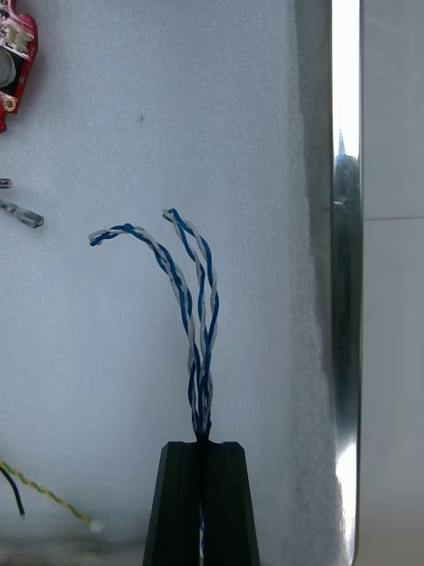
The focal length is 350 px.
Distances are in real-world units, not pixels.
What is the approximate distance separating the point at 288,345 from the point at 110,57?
15.6cm

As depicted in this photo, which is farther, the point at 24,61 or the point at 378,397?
the point at 378,397

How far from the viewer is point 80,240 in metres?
0.168

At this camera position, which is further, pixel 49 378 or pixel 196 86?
pixel 49 378

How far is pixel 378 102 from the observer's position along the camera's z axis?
0.153 meters

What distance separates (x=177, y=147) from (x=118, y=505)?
18.4 cm

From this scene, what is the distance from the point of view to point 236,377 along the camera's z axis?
171 mm

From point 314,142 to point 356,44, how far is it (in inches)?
1.48

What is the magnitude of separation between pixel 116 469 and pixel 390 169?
0.199 meters

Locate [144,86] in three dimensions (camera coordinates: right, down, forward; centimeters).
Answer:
(-2.7, -8.9, 15.6)

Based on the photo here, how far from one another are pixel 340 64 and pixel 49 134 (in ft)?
0.423

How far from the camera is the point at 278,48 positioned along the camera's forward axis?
150 mm

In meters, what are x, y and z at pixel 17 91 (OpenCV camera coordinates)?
(-0.084, -0.085, 0.154)

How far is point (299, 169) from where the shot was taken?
0.515 ft

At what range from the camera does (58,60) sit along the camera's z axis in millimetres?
158

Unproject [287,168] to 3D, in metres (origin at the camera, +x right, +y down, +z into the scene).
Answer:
(0.037, -0.052, 0.157)

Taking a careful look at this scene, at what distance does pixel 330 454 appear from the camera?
174mm

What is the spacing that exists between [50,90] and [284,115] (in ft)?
0.355

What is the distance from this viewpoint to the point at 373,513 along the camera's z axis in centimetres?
17.9

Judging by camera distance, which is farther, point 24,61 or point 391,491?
point 391,491

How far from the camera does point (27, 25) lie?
146 millimetres
